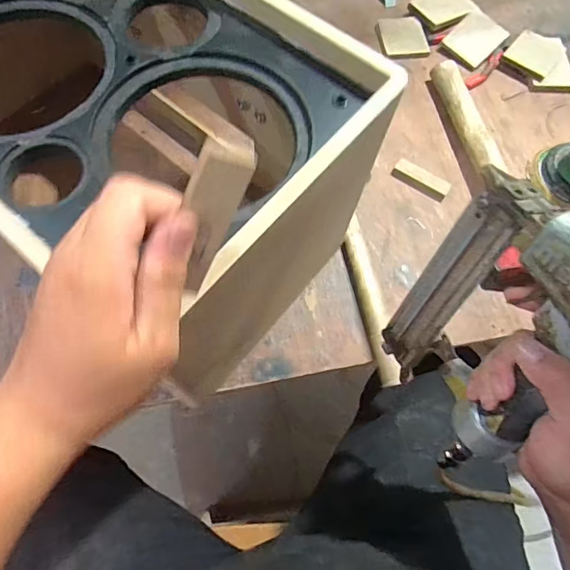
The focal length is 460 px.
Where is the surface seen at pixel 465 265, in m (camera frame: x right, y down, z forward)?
(0.140, -0.018, 0.364)

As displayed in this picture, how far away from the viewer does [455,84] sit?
661mm

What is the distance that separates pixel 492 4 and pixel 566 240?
71.4 centimetres

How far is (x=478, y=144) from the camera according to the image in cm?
62.8

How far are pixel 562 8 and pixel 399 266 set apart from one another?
58.0 cm

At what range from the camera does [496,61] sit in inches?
27.70

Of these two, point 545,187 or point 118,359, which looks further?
point 545,187

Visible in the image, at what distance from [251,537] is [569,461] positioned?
393 millimetres

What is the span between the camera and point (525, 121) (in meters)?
0.691

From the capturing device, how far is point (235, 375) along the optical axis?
21.58 inches

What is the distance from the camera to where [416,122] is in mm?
684

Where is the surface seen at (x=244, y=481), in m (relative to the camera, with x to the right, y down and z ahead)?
(-0.082, 0.383, 0.948)

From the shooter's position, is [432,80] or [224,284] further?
[432,80]

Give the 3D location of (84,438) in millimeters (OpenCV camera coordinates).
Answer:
(-96, 71, 221)

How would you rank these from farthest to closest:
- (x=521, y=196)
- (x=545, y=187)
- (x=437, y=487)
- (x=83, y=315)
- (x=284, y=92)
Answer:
1. (x=545, y=187)
2. (x=437, y=487)
3. (x=284, y=92)
4. (x=521, y=196)
5. (x=83, y=315)

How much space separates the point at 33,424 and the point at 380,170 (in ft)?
1.811

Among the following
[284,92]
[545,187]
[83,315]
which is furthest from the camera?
[545,187]

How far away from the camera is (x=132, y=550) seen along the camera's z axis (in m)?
0.485

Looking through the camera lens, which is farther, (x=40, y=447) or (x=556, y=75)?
(x=556, y=75)

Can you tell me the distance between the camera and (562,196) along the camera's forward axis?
64.1 centimetres

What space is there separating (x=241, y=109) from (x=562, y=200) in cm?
46.5

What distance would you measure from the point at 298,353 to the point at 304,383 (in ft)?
1.709

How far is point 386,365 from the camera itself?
535mm
